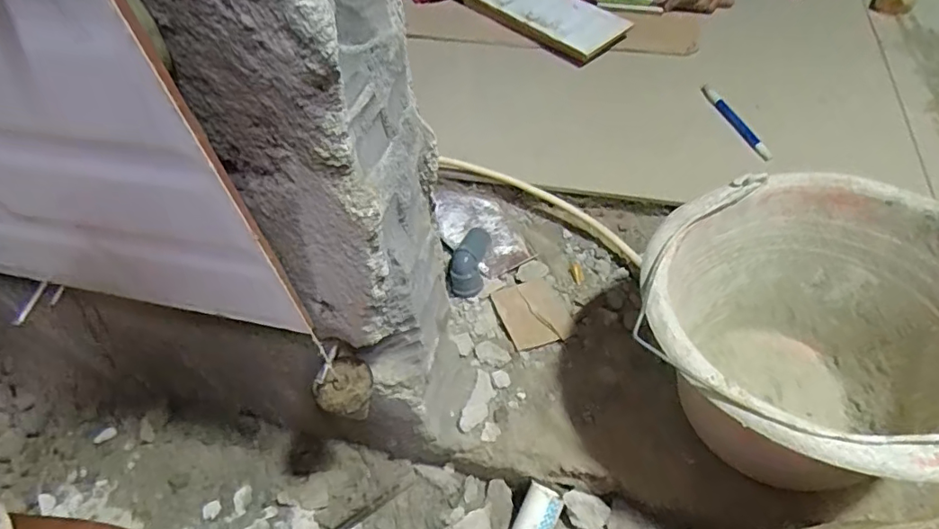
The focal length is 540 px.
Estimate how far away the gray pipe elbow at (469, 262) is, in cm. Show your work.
Opposite edges: (474, 227), (462, 298)
Real size parallel to the image plane ≈ 7.6 cm
Size in the image = √((474 − 462)² + (298 − 227)²) = 72 px
Depth = focal length × real size / size in the image = 540 × 7.6 / 72 = 57.0 cm
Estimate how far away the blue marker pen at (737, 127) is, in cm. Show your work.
Opposite edges: (703, 86), (770, 160)
Real size parallel to the image plane ≈ 12.1 cm
Size in the image = √((770 − 703)² + (160 − 86)²) = 100 px
Depth = focal length × real size / size in the image = 540 × 12.1 / 100 = 65.3 cm
